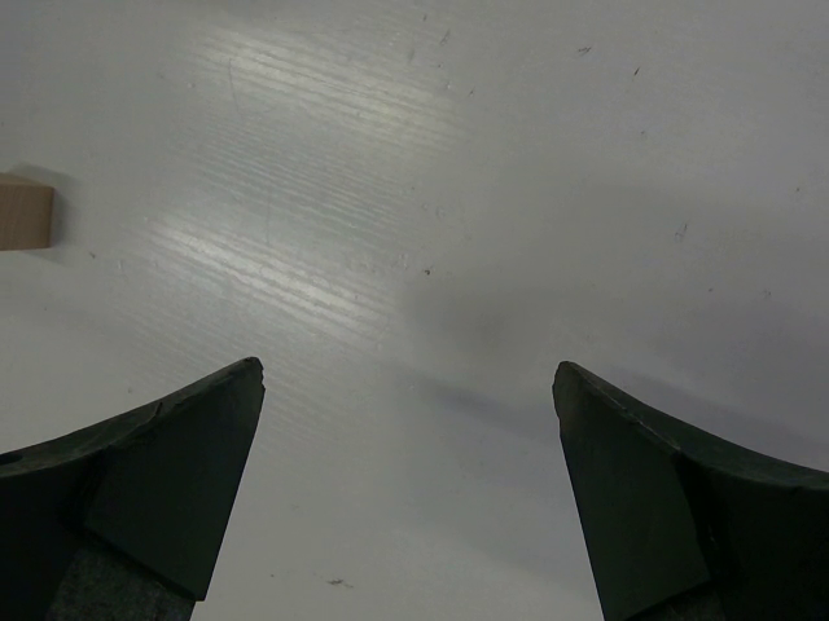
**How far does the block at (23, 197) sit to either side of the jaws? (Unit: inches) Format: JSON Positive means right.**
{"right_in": -6.9}

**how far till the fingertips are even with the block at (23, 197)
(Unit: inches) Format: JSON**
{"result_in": 3.9}

